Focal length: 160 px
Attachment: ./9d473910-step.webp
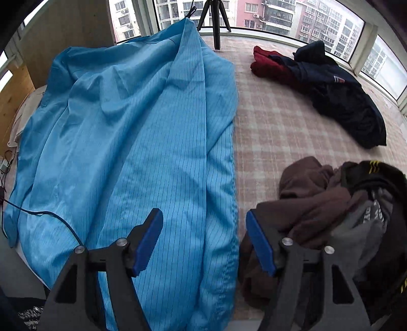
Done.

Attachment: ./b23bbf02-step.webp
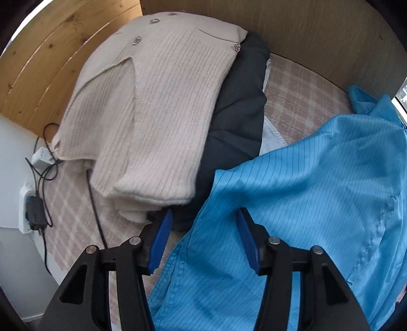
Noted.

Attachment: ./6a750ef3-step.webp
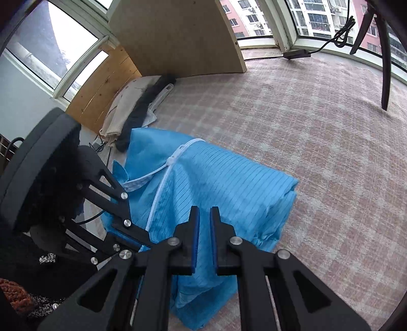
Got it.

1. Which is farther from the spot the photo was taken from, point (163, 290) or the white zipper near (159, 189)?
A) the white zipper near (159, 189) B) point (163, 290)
A) the white zipper near (159, 189)
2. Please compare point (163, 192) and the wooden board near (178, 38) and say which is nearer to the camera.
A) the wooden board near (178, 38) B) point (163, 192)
B) point (163, 192)
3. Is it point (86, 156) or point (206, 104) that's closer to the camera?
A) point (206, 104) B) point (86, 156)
B) point (86, 156)
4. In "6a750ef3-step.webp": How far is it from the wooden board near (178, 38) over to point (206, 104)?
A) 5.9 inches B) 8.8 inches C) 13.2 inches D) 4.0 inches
B) 8.8 inches
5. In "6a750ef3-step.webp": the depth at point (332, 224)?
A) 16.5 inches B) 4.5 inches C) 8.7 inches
B) 4.5 inches
